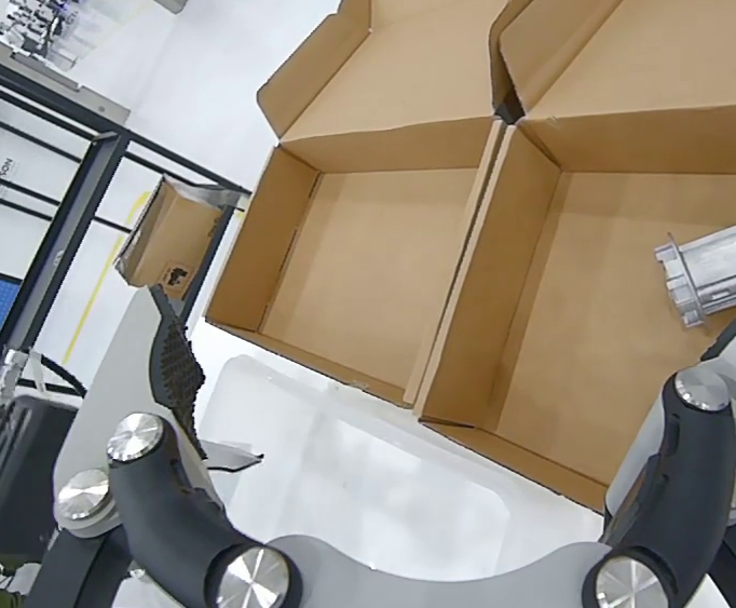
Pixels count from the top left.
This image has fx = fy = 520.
[request] Range to point column 639, row 125? Use centimeters. Answer in a sentence.
[reply] In this image, the depth of point column 639, row 125 is roughly 27.7 cm.
[request] Between point column 419, row 185 and point column 314, row 99, which is nearer the lens? Answer in a sentence.
[reply] Between point column 419, row 185 and point column 314, row 99, the nearer to the camera turns out to be point column 419, row 185.
[request] Is point column 106, row 289 in excess of 800 cm from the lens? Reply YES or NO.
[reply] NO
[request] Taking depth into account, what's the distance between point column 281, row 212 and point column 420, row 194? Use centimeters. Answer in a sentence.
[reply] Point column 281, row 212 and point column 420, row 194 are 18.6 cm apart.
[request] How far away does point column 281, row 212 sit from the point where this was shot? Use centimeters. Answer in a sentence.
[reply] Looking through the camera, point column 281, row 212 is about 60.6 cm away.
[request] Tell me if point column 420, row 194 is beyond 20 cm from the camera. Reply YES or NO.
[reply] YES
